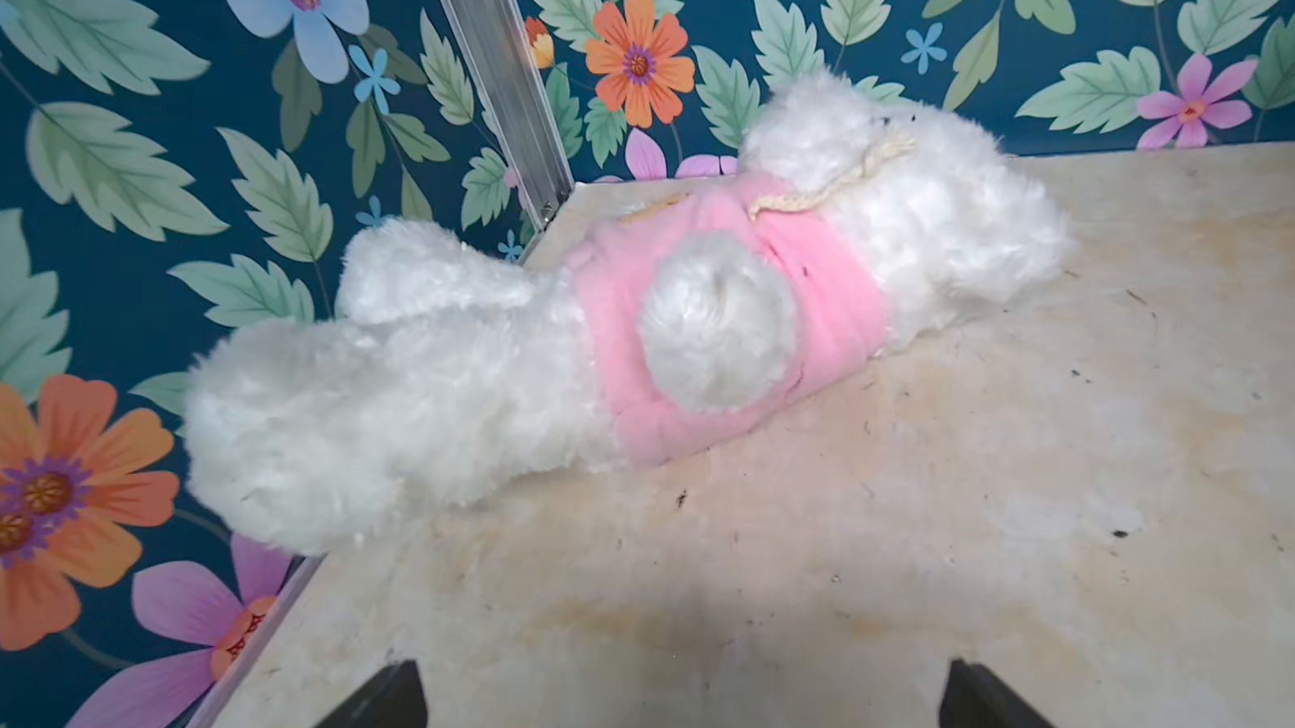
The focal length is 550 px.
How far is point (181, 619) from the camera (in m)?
0.259
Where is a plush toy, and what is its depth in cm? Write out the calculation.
Location: (485, 372)
Opposite edges: (191, 458), (1018, 171)
Size in pixels = sqrt((1018 - 191)**2 + (458 - 171)**2) = 875 px
Real size ~ 30.5 cm
Depth = focal length * real size / size in pixels = 550 * 30.5 / 875 = 19.2 cm
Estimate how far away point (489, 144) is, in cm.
45.7
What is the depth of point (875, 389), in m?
0.267
